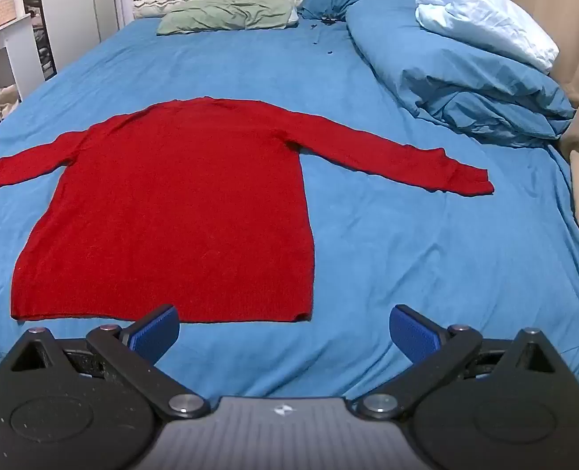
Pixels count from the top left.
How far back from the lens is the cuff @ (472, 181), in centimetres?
It's about 56.7cm away.
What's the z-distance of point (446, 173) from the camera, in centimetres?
Approximately 56.9cm.
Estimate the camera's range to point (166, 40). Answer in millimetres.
Around 1225mm.
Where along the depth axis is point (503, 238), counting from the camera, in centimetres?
It's roughly 47.6cm from the lens.
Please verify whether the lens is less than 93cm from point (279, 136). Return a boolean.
true
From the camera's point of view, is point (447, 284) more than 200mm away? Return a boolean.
true
